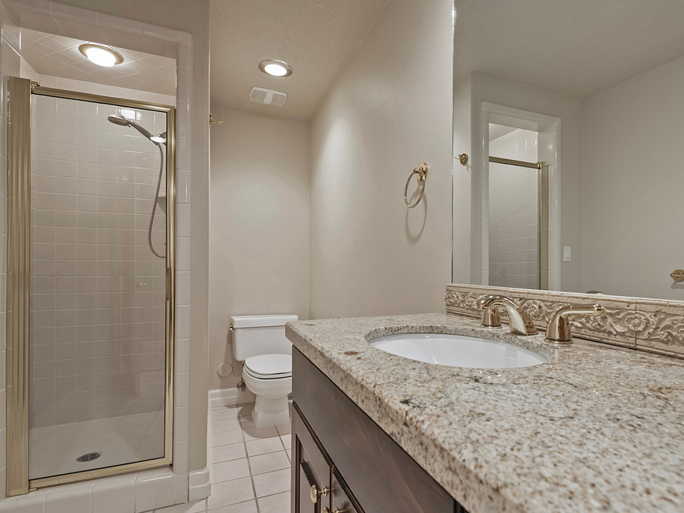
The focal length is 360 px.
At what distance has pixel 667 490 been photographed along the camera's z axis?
0.24 metres

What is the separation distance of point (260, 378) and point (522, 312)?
1805mm

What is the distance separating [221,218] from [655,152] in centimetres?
272

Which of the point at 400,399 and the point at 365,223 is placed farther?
the point at 365,223

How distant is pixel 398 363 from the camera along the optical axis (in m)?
0.59

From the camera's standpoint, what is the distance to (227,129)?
292 cm

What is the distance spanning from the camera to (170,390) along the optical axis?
1.69 meters

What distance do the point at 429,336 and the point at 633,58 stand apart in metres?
0.78

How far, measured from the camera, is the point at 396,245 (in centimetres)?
169

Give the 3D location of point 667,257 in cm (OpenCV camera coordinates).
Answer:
(64, 0, 67)

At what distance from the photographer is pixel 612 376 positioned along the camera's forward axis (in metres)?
0.52

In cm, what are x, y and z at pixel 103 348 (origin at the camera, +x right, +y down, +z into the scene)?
(-113, 44, 173)

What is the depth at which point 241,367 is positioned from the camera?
9.75ft

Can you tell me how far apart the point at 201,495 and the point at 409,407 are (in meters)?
1.73

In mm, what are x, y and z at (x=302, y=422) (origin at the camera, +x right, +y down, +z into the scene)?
(-96, 414, 895)

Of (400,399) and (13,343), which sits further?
(13,343)

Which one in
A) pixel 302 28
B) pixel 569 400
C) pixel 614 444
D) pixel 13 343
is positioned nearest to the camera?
pixel 614 444

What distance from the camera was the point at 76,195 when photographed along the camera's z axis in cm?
169

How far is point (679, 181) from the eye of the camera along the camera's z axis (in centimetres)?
65

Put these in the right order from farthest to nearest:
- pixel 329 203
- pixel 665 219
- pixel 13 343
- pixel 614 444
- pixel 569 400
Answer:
1. pixel 329 203
2. pixel 13 343
3. pixel 665 219
4. pixel 569 400
5. pixel 614 444

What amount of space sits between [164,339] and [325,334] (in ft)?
3.88

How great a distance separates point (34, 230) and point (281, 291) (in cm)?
173

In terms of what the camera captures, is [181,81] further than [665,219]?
Yes
